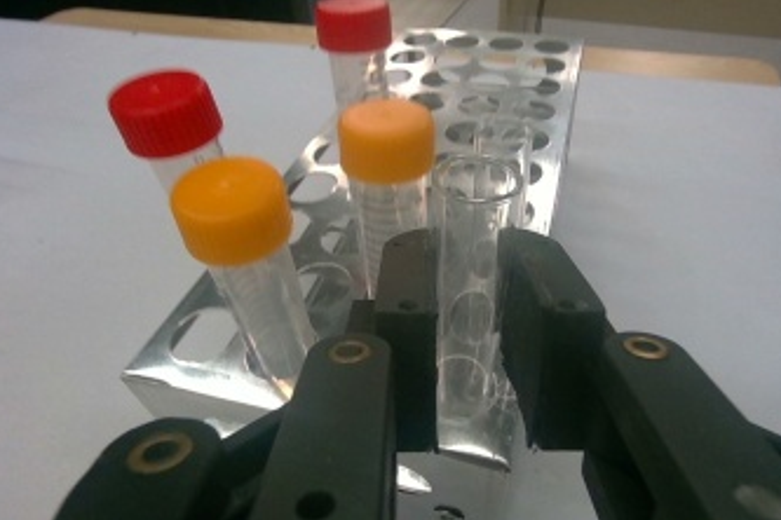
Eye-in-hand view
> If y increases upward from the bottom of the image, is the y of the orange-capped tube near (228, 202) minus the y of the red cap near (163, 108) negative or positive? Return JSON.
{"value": "negative"}
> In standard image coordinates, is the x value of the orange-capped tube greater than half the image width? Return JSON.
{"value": "no"}
